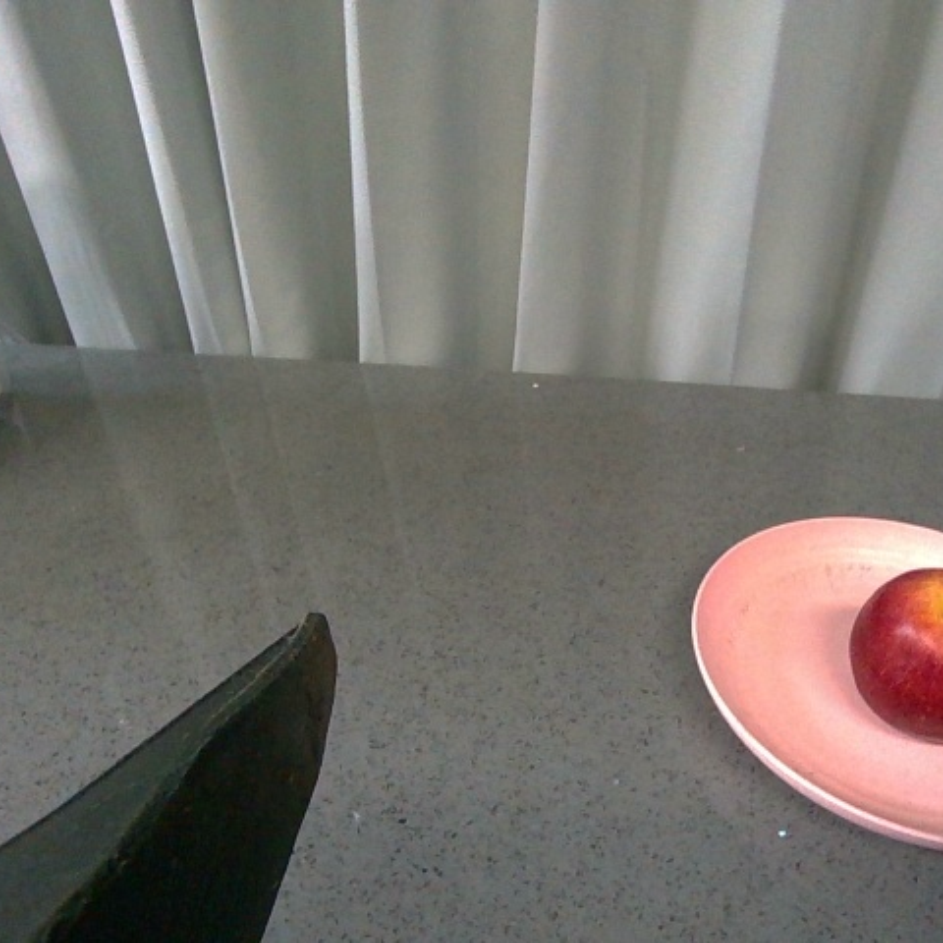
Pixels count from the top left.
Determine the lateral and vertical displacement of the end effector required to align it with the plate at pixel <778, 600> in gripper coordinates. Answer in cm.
To center the plate at pixel <778, 600> on the tool axis, the gripper moves 11.6 centimetres right and 22.5 centimetres down.
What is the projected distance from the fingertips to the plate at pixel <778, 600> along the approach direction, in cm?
29.2 centimetres.
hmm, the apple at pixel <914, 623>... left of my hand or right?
Pretty sure it's right.
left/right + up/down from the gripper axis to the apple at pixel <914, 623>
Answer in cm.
The sideways and vertical offset from the gripper's axis to the apple at pixel <914, 623> is 15.0 centimetres right and 16.7 centimetres down.
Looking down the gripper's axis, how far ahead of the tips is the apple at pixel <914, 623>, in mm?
202 millimetres along the approach axis.
